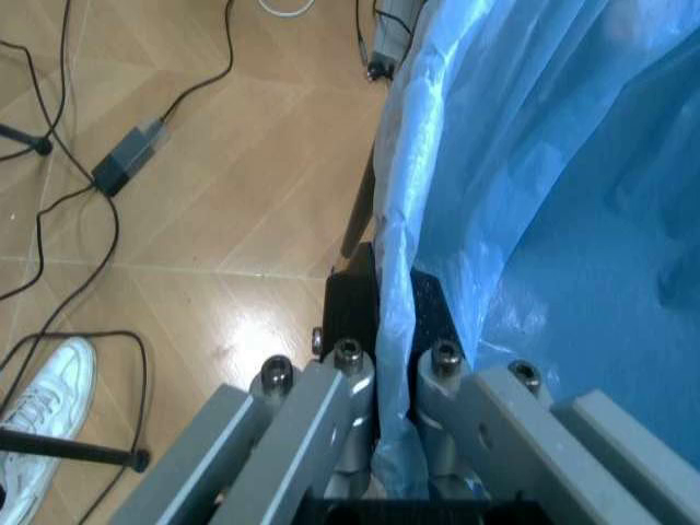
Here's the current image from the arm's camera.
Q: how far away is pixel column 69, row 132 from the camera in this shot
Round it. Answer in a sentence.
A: Pixel column 69, row 132 appears at a camera distance of 81 centimeters.
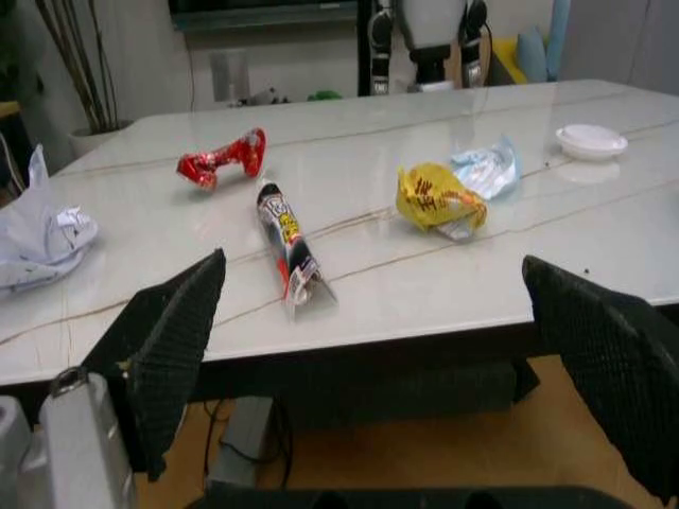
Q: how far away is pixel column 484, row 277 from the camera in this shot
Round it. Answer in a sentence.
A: Pixel column 484, row 277 appears at a camera distance of 31 centimeters.
